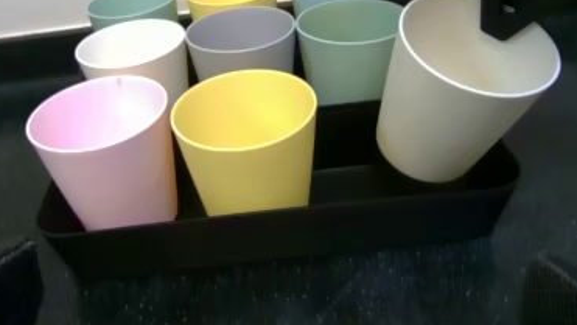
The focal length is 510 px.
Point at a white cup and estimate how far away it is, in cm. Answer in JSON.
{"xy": [459, 90], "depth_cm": 22.4}
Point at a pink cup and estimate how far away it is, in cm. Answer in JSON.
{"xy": [101, 150], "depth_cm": 24.6}
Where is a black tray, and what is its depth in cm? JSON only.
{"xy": [280, 230], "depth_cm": 27.4}
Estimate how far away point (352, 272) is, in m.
0.28
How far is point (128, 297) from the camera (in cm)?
27.9
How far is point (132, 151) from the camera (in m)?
0.26
